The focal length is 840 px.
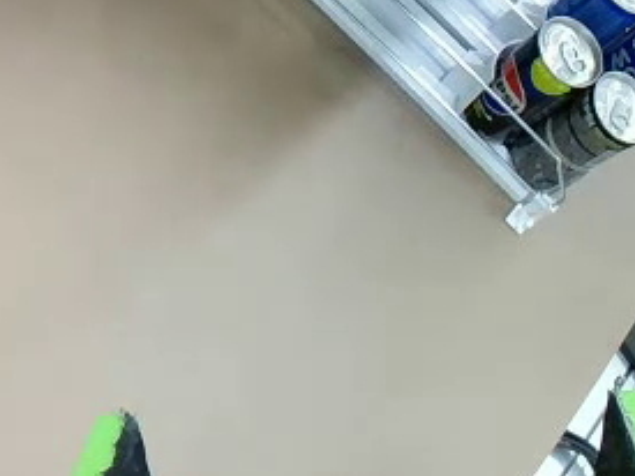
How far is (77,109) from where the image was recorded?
1.781 ft

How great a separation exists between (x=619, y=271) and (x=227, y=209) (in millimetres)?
326

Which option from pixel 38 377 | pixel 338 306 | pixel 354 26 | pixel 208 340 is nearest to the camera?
pixel 38 377

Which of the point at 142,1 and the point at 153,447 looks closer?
the point at 153,447

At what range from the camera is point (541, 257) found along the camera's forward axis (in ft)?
2.079

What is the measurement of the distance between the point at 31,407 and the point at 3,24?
261 millimetres

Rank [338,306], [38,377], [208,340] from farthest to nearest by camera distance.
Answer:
1. [338,306]
2. [208,340]
3. [38,377]

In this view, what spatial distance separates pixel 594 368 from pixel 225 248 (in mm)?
302

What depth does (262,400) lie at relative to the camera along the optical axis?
1.759 feet

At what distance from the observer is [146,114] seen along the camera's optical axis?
559 millimetres

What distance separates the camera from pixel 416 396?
571 millimetres

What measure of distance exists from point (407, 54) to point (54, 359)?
34.6 cm

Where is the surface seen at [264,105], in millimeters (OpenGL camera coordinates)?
(-38, 94, -589)

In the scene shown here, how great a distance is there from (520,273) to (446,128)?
0.125m

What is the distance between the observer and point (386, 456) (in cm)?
55.4

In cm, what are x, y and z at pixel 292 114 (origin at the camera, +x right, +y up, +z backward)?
(-1.8, 8.8, -59.5)

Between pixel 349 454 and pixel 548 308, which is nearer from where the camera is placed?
pixel 349 454

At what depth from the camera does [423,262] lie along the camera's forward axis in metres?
0.600

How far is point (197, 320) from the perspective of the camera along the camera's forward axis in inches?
21.07

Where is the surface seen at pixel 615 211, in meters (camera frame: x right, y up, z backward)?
(0.249, 0.020, -0.670)

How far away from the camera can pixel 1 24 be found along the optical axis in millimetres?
539

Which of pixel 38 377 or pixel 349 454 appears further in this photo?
pixel 349 454

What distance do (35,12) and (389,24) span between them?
0.269 m
